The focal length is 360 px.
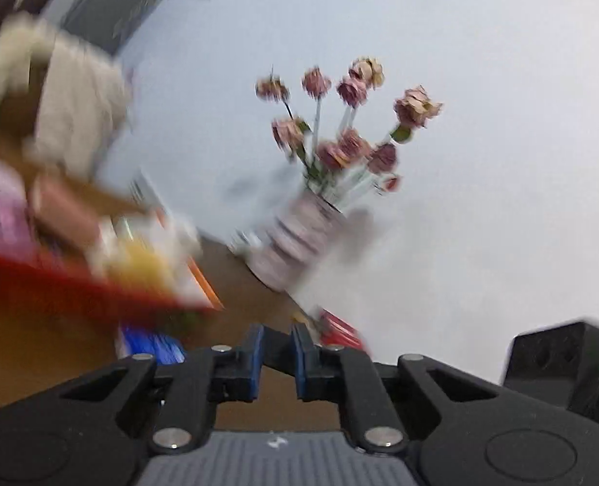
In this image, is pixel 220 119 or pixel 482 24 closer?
pixel 482 24

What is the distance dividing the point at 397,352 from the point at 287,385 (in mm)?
323

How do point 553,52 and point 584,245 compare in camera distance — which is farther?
point 553,52

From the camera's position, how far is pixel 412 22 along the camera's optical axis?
92.9cm

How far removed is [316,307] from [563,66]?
89.5cm

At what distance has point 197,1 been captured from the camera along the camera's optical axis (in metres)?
1.808

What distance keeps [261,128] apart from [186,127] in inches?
17.56

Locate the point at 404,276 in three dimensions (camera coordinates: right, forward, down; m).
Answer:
(0.231, 0.768, 0.073)

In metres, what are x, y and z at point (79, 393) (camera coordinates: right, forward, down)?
(-0.054, 0.071, 0.037)

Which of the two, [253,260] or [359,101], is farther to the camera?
[253,260]

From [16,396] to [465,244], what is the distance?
2.542ft

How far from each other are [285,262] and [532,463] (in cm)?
79.3

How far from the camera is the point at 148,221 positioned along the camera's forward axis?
0.533 meters

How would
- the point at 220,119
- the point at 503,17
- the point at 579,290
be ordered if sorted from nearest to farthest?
the point at 579,290, the point at 503,17, the point at 220,119

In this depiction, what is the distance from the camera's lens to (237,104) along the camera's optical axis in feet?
4.126

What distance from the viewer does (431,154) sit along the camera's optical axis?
2.643 feet

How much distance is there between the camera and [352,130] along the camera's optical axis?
699mm

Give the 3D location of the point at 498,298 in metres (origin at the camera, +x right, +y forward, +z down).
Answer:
(0.402, 0.643, 0.111)

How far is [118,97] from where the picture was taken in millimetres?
951

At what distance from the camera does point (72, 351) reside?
27.5cm

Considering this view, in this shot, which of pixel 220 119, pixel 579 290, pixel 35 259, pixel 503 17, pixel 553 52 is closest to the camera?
pixel 35 259

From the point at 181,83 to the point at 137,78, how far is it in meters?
0.617

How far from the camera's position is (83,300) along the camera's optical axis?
0.286m
